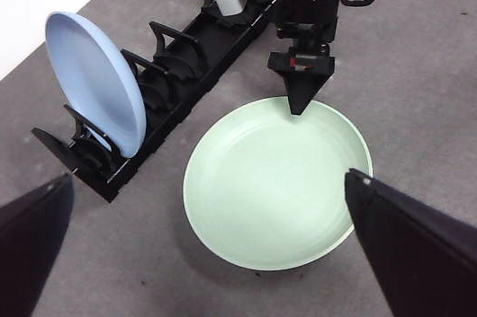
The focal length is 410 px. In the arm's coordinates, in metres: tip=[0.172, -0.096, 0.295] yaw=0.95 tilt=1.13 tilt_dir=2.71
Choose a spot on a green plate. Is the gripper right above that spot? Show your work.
Green plate: pixel (275, 191)
Where the gripper would land: below the picture
Offset right in the picture ~ -0.036 m
Offset up in the picture ~ 0.155 m
Picture right, in the arm's axes = (cos(yaw), sin(yaw)) = (cos(0.95), sin(0.95)) = (0.582, 0.813)
Picture up, in the arm's axes = (-sin(yaw), cos(yaw)) = (-0.813, 0.582)
Move = offset right * picture right + offset up * picture up = -0.036 * (0.582, 0.813) + 0.155 * (-0.813, 0.582) = (-0.147, 0.061) m
New position = tip + move = (0.172, -0.096) + (-0.147, 0.061) = (0.025, -0.035) m
Distance to move = sqrt((-0.147)**2 + 0.061**2) = 0.159 m
Lined up (within 0.02 m)? 0.159 >= 0.02, so no
